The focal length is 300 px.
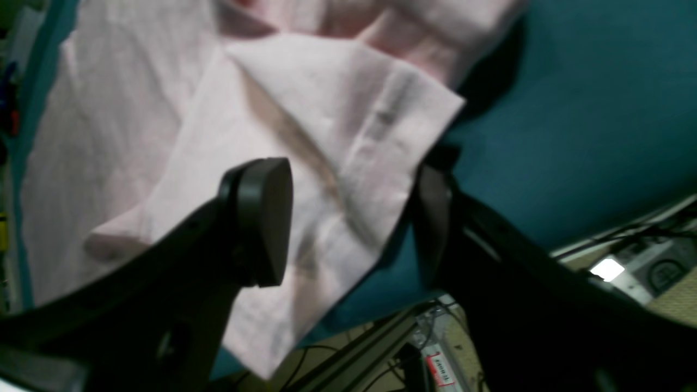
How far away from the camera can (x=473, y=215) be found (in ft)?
0.26

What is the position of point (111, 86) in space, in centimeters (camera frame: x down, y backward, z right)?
(-10.4, -28.0, -22.5)

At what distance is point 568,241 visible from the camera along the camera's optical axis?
0.359 ft

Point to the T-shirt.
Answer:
[326, 135]

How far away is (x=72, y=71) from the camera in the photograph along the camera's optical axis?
332 millimetres

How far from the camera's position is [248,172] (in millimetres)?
85

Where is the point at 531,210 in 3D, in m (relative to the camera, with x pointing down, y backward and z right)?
(0.005, -0.114, 0.069)

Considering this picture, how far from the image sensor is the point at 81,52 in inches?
12.40

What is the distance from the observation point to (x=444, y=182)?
8.6cm

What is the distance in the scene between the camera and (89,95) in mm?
306

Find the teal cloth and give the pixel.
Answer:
(572, 108)

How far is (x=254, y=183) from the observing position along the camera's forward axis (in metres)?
0.08
